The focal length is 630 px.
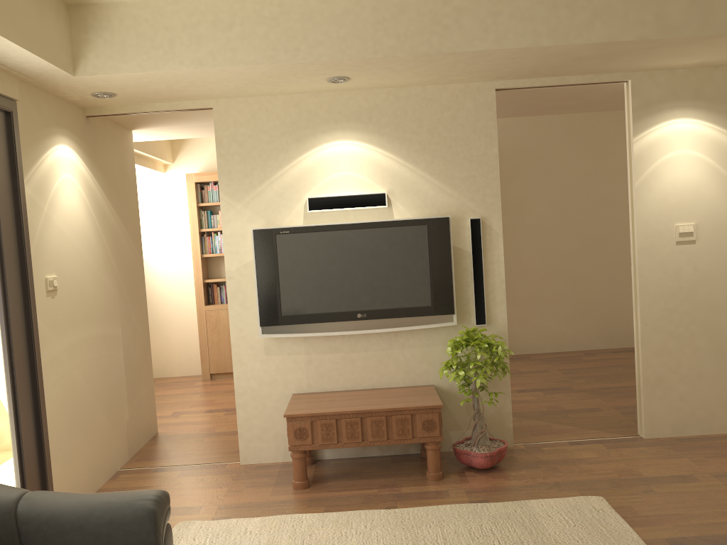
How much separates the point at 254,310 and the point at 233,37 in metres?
1.84

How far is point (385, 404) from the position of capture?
13.4ft

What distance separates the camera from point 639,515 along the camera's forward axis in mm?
3371

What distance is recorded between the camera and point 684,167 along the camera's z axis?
14.5 feet

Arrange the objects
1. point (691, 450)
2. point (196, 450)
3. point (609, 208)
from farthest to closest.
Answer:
point (609, 208) → point (196, 450) → point (691, 450)

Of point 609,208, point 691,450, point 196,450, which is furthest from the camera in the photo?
point 609,208

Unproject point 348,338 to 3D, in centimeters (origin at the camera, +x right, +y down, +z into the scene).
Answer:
(-10, 47, 448)

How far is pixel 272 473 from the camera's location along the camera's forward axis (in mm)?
4323

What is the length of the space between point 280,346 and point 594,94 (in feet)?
10.4

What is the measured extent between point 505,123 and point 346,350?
4.32m

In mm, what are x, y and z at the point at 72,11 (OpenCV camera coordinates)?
(-1654, -1481, 3573)

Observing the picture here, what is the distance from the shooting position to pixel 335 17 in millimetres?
3581

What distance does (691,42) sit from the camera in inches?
146

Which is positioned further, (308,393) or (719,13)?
(308,393)

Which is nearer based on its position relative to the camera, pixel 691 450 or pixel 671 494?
pixel 671 494

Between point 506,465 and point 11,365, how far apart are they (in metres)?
3.06

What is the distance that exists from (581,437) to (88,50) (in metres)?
4.17

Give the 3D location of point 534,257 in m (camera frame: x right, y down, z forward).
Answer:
(2.10, -0.18, 7.70)

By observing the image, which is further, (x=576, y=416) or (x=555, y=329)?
(x=555, y=329)

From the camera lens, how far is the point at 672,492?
362 centimetres

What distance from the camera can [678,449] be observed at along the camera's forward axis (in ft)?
14.1

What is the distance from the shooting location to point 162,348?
775cm

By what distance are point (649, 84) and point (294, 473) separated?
11.7 ft
